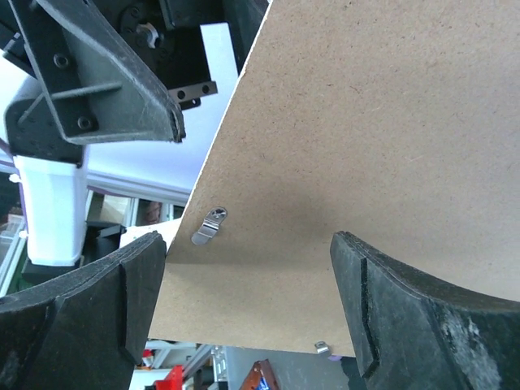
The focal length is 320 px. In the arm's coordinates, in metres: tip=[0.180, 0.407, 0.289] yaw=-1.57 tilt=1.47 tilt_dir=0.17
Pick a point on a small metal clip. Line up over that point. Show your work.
Small metal clip: pixel (217, 214)
Spot straight below the gripper: (314, 251)
Offset right in the picture: about 0.005 m, after correcting for the viewing angle (in raw pixels, the point is left of the landing spot)
Offset up in the picture: about 0.006 m
Picture right, in the arm's axes = (cos(yaw), sin(yaw)) = (cos(-1.57), sin(-1.57)) = (0.001, -1.000)
Picture up, in the arm's axes = (-sin(yaw), cos(yaw)) = (1.000, 0.001)
Move = offset right * picture right + offset up * picture up = 0.005 * (0.001, -1.000) + 0.006 * (1.000, 0.001) = (0.006, -0.005) m
New position = tip + move = (0.180, 0.407) + (0.006, -0.005) = (0.186, 0.402) m
Length of the move = sqrt(0.006^2 + (-0.005)^2) = 0.008 m
Already lined up (within 0.02 m)? 0.008 < 0.02, so yes
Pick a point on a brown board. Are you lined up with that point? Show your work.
Brown board: pixel (370, 125)
Spot straight below the gripper: (314, 251)
Offset right in the picture: about 0.061 m
Offset up in the picture: about 0.031 m
Picture right, in the arm's axes = (cos(yaw), sin(yaw)) = (cos(-1.57), sin(-1.57)) = (0.001, -1.000)
Picture up, in the arm's axes = (-sin(yaw), cos(yaw)) = (1.000, 0.001)
Move = offset right * picture right + offset up * picture up = 0.061 * (0.001, -1.000) + 0.031 * (1.000, 0.001) = (0.031, -0.061) m
New position = tip + move = (0.180, 0.407) + (0.031, -0.061) = (0.211, 0.346) m
Length of the move = sqrt(0.031^2 + (-0.061)^2) = 0.068 m
Lined up (within 0.02 m)? 0.068 >= 0.02, so no
